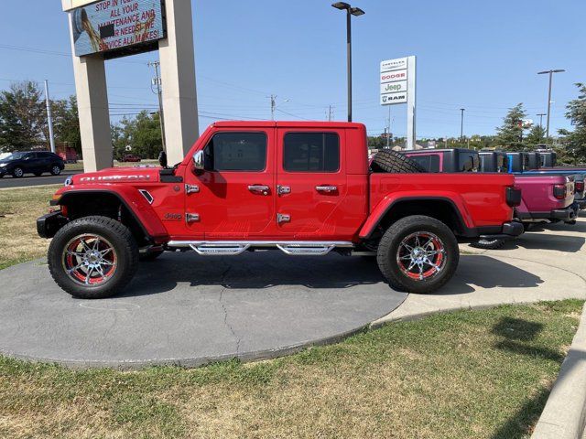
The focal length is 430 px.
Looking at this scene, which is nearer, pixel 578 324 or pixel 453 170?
pixel 578 324

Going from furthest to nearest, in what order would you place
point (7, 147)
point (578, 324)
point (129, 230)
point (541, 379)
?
point (7, 147) → point (129, 230) → point (578, 324) → point (541, 379)

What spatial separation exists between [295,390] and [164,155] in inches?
130

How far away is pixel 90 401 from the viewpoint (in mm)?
2834

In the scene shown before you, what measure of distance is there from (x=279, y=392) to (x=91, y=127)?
1678 cm

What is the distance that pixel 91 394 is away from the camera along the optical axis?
2916 mm

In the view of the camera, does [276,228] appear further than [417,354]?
Yes

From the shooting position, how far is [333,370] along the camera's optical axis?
10.7ft

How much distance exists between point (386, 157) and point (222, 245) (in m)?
2.28

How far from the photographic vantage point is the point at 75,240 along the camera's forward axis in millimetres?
4672

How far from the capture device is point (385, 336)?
385cm

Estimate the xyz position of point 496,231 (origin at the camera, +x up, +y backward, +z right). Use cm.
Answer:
(-14, -496, 233)

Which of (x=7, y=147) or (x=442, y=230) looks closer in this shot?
(x=442, y=230)

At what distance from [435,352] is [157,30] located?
13565mm

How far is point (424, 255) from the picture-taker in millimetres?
4883

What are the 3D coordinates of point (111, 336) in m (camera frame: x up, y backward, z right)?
(-1.01, -3.74, -1.57)

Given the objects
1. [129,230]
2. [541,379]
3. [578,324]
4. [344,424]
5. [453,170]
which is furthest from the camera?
[453,170]

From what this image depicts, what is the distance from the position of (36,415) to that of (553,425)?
3123 millimetres

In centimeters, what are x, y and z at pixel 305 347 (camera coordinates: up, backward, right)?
(-107, -361, 10)

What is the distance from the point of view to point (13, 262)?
6.61 m

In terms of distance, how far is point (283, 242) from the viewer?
16.0ft

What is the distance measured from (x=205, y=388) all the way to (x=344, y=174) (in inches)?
108

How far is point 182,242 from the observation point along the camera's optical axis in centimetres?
490
